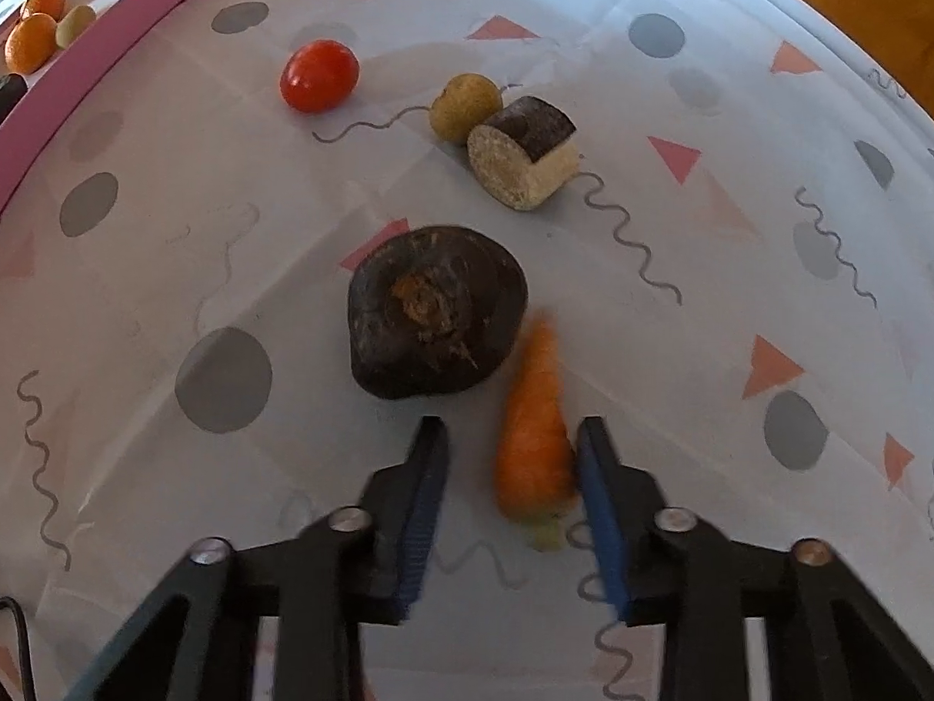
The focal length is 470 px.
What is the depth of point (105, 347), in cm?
11.0
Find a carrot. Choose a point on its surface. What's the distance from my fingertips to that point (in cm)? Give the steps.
Where the fingertips would meet: at (514, 433), depth ≈ 12.9 cm
Carrot: at (533, 445), depth ≈ 11.3 cm
Ahead = object depth − fingertip depth = 11.3 − 12.9 = -1.6 cm
Right of the fingertips ≈ 0.5 cm
Down from the fingertips ≈ -0.1 cm
Total distance = √(ahead² + right² + down²) = √((-1.6)² + 0.5² + (-0.1)²) = 1.7 cm
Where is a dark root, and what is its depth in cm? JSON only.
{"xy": [437, 332], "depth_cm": 11.2}
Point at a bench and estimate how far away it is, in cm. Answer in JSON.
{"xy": [675, 305], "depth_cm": 15.4}
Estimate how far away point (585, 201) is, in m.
0.166
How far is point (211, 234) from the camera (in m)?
0.133
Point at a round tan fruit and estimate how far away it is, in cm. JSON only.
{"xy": [466, 105], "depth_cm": 14.9}
